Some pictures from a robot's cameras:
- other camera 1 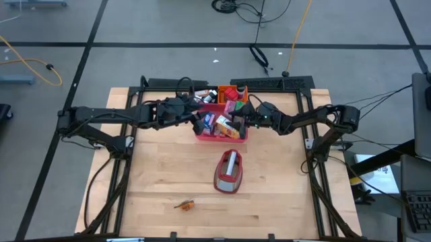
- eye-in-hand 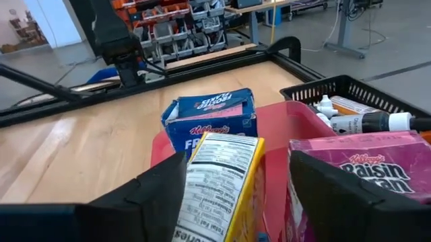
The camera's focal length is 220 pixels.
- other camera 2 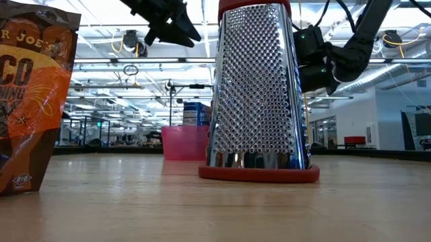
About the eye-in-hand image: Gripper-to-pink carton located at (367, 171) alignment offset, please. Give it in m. right 0.062 m and down 0.003 m
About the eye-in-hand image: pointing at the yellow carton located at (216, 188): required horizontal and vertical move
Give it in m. left 0.011 m and down 0.015 m
